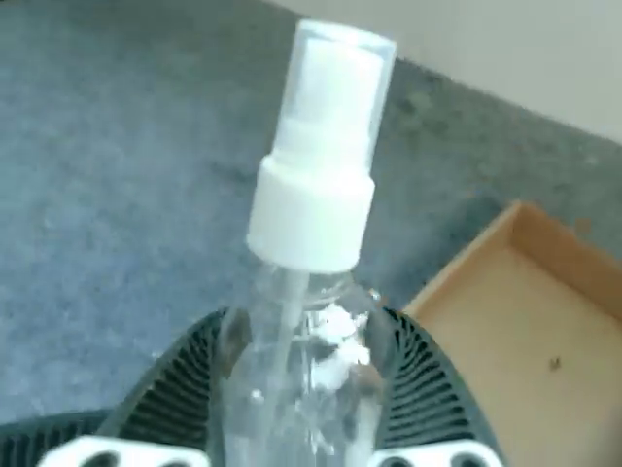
Distance from camera to the capped bottle: does it exceed 5 centimetres?
Answer: yep
